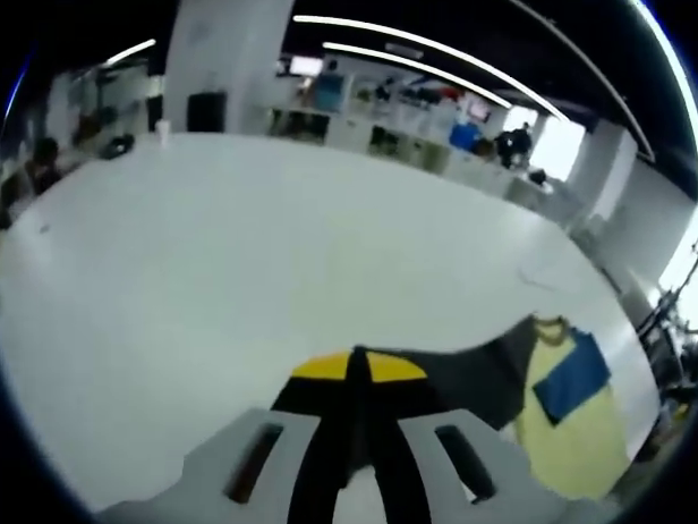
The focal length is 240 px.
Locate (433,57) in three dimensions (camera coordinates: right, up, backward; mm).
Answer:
(1936, 4736, -3821)

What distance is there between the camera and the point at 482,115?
3.85m

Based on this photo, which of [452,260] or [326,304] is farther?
[452,260]

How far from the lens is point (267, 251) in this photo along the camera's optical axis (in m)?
0.37

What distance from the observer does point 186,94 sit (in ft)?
5.30

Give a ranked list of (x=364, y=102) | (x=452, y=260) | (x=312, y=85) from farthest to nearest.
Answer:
(x=364, y=102)
(x=312, y=85)
(x=452, y=260)

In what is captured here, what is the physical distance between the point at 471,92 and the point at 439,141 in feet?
13.51

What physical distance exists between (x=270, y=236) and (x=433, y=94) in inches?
242.41

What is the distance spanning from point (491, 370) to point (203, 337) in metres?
0.37

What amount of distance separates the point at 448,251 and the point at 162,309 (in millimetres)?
520

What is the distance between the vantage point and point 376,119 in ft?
6.52

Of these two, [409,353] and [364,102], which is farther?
[364,102]

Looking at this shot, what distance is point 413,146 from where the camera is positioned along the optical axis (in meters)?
3.91

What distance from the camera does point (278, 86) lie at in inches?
69.17

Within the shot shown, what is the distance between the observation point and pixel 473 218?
659 millimetres

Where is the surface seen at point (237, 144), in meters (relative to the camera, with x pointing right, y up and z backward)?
(-0.416, 0.428, -0.746)

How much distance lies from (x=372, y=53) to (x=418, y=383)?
6.42 meters

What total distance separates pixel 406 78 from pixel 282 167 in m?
5.85

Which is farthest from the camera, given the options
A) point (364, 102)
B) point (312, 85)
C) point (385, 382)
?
point (364, 102)

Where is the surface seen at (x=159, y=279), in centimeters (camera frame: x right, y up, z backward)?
(-27.4, -2.8, -26.8)

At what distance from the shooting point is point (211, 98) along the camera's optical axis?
1546mm

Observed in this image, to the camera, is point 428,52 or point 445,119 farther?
point 428,52

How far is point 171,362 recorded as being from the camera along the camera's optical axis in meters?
0.20
